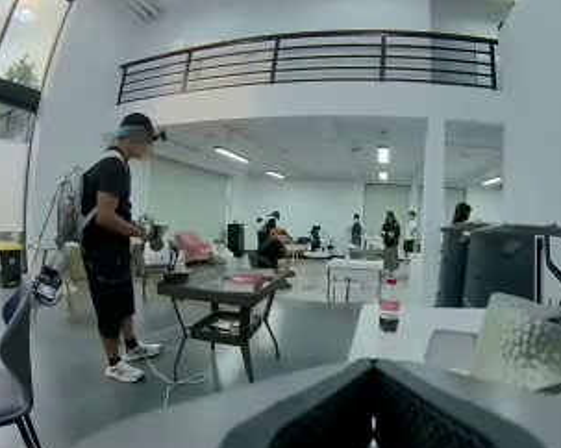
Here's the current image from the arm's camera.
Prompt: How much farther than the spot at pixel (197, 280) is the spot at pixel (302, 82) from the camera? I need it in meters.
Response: 1.79 m

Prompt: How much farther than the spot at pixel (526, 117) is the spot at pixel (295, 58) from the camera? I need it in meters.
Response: 1.74 m

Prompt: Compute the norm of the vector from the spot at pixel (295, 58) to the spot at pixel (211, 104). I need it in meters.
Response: 1.36 m

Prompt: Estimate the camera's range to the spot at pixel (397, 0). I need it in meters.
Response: 3.17 m

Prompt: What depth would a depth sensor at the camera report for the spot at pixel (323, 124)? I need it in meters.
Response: 4.01 m

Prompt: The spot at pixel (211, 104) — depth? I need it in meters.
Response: 4.02 m

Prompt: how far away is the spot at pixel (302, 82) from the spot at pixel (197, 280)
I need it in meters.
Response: 2.93 m

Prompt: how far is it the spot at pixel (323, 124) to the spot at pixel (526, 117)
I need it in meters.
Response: 2.75 m

